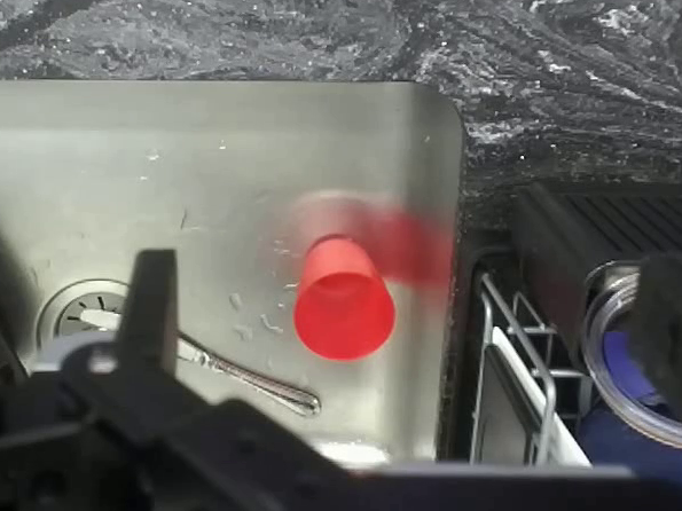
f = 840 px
distance camera the red cup seen at (344, 304)
Give it in inches.
24.7
distance camera the round metal drain seen at (95, 295)
Give it in inches.
28.9
Would a 1.5 inches slot accommodate the red cup seen at (344, 304) widthwise? Reply YES or NO.
NO
